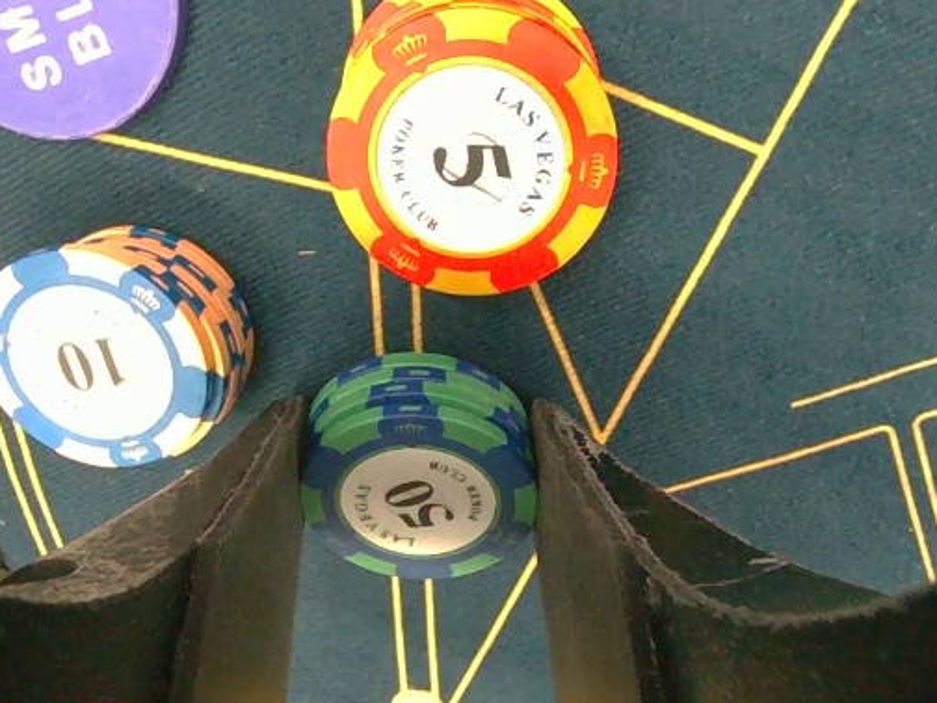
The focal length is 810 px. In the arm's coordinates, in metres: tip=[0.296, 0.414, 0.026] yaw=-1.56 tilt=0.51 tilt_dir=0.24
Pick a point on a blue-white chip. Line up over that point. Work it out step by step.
Blue-white chip: at (86, 343)
Going straight down, the gripper lands at: (417, 464)
Offset right in the picture ≈ -0.051 m
Offset up in the picture ≈ 0.028 m
Picture right, in the arm's axes = (cos(yaw), sin(yaw)) = (cos(-1.56), sin(-1.56)) = (0.011, -1.000)
Picture up, in the arm's axes = (-sin(yaw), cos(yaw)) = (1.000, 0.011)
Move = offset right × picture right + offset up × picture up = -0.051 × (0.011, -1.000) + 0.028 × (1.000, 0.011) = (0.027, 0.051) m
Target = tip + move = (0.296, 0.414) + (0.027, 0.051) = (0.323, 0.465) m
Distance to move = √(0.027² + 0.051²) = 0.058 m
Lined up before the move (within 0.02 m)? 0.058 ≥ 0.02, so no
